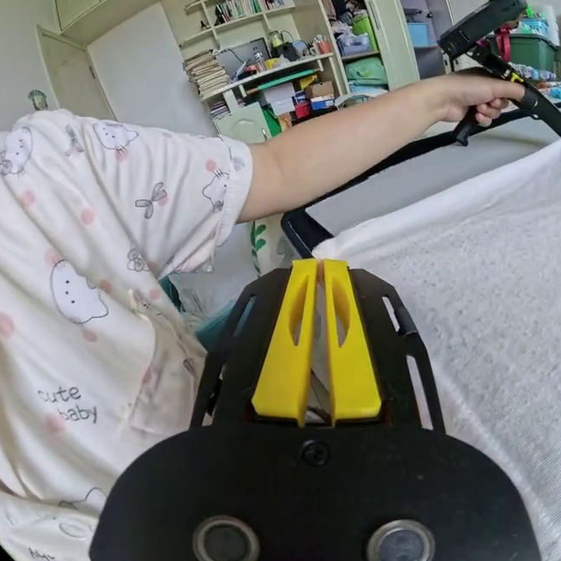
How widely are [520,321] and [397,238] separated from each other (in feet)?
0.370

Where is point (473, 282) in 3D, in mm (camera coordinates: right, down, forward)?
(119, 3, 119)

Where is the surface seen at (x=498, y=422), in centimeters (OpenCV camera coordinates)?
(9.5, 6.8, 6.9)

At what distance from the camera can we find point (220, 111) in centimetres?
207.2

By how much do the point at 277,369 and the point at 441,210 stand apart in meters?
0.190

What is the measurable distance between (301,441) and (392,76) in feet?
10.174

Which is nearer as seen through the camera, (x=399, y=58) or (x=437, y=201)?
(x=437, y=201)

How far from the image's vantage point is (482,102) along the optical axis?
0.162 metres

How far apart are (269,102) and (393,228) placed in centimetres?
266.9

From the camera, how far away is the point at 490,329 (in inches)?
3.80

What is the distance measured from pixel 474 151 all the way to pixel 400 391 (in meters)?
0.360

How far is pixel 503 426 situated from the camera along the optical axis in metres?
0.067

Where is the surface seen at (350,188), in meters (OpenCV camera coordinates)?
(0.082, -0.110, 0.268)

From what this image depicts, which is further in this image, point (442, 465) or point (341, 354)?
point (341, 354)

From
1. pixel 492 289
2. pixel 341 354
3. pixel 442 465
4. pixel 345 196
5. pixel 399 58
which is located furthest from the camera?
pixel 399 58

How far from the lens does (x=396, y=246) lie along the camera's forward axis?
173 millimetres

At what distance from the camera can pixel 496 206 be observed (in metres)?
0.146

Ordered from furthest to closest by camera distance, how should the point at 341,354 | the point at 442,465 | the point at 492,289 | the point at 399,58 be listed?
the point at 399,58, the point at 492,289, the point at 341,354, the point at 442,465

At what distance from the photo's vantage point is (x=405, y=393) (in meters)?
0.058

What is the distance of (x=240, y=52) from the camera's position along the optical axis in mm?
1878

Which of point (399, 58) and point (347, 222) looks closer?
point (347, 222)

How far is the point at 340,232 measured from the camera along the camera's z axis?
0.215 metres

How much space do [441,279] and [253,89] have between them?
2.599 metres
